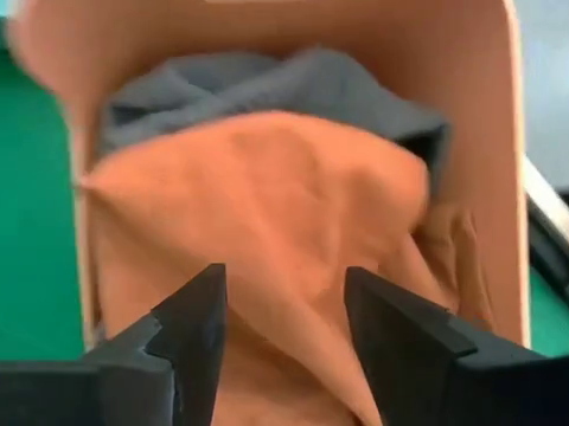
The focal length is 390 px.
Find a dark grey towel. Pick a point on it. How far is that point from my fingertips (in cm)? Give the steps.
Where the fingertips would meet: pixel (287, 280), depth: about 10.9 cm
Dark grey towel: pixel (204, 88), depth: about 19.0 cm
Forward = object depth - fingertip depth = 19.0 - 10.9 = 8.1 cm
Right of the fingertips: about -3.3 cm
Down from the fingertips: about -8.2 cm
Straight-line distance = sqrt(forward^2 + right^2 + down^2) = sqrt(8.1^2 + (-3.3)^2 + (-8.2)^2) = 12.0 cm
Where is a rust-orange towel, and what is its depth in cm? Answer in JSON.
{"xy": [277, 194], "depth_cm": 14.3}
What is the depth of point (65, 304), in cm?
26.1
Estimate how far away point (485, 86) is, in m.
0.158
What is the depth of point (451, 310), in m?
0.166
